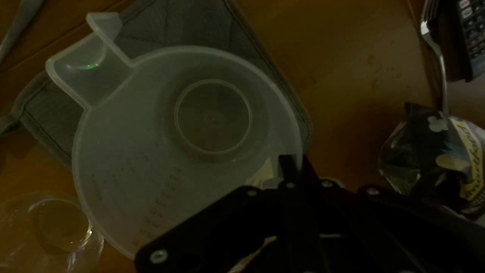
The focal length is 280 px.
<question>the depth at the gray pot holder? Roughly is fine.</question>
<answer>Around 10 inches</answer>
